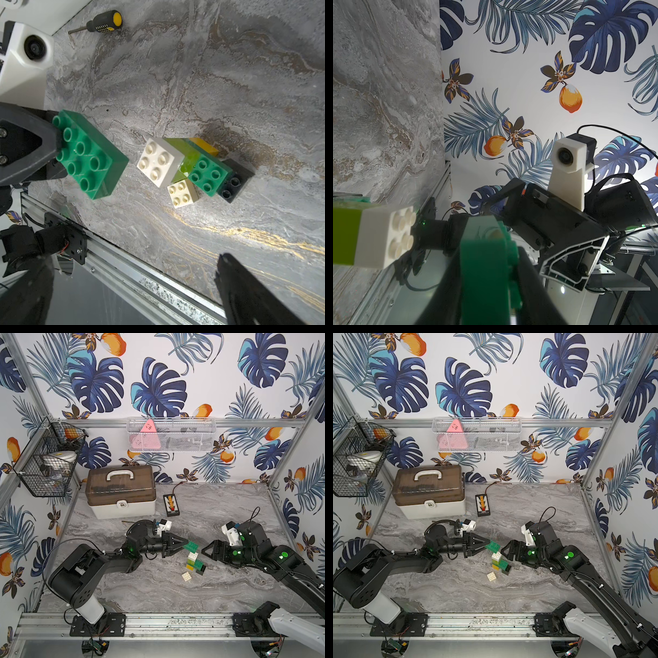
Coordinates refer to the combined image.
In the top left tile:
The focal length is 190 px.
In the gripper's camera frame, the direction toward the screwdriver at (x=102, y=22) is up.
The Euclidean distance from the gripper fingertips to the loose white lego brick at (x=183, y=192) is 0.183 m.
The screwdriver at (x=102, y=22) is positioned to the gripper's left.
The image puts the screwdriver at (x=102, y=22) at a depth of 0.345 m.
